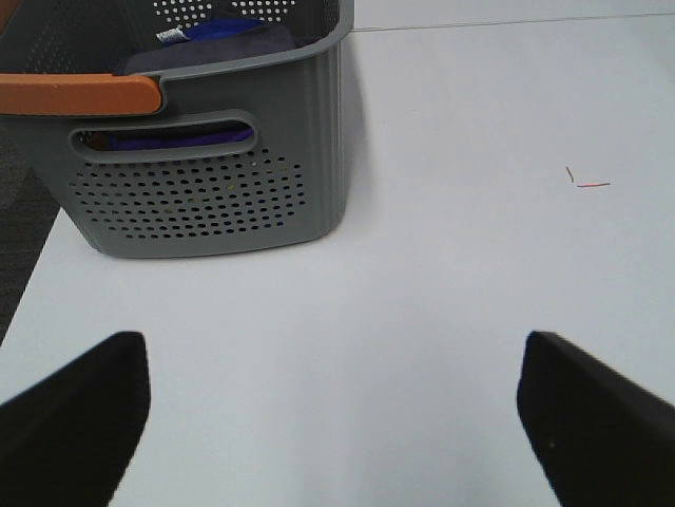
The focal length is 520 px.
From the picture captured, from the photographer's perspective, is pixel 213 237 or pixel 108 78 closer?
pixel 108 78

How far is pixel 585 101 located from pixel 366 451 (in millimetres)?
421

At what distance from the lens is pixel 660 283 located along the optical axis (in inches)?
15.95

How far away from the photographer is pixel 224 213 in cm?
40.0

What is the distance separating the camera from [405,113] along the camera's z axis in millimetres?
552

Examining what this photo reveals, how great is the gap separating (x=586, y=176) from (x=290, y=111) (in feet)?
0.983

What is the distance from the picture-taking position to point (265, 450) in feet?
1.126

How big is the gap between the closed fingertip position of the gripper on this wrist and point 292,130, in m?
0.243

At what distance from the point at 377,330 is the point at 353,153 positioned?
19.9 centimetres

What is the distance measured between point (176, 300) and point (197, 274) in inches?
1.11

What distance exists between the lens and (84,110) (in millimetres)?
305

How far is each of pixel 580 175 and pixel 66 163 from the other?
42.4 cm

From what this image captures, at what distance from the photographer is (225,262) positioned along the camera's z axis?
0.443 metres

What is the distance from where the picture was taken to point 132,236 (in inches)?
16.51

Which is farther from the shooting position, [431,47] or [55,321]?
[431,47]

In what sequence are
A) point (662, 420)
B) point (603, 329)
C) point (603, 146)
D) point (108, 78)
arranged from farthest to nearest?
point (603, 146) > point (603, 329) > point (108, 78) > point (662, 420)

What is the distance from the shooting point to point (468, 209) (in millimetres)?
462

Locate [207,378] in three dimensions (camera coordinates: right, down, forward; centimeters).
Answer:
(-9.3, 10.7, 37.8)

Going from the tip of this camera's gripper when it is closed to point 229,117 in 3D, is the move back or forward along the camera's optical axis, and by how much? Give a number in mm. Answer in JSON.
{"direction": "forward", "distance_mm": 206}

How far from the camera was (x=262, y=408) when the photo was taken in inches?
14.24

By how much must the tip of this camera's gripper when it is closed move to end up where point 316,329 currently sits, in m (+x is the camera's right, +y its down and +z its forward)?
(-0.014, 0.043, 0.276)

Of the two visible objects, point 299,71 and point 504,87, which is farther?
point 504,87

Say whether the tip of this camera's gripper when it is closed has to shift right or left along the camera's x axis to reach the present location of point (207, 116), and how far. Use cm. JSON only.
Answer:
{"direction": "left", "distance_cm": 8.0}

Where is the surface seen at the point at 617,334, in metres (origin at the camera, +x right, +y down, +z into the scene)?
(0.204, 0.075, 0.380)

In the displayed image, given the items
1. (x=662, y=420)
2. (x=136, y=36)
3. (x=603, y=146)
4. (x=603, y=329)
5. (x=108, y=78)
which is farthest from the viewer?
(x=136, y=36)

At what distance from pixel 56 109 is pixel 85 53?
228 millimetres

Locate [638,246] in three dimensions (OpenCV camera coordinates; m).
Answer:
(0.247, 0.013, 0.428)
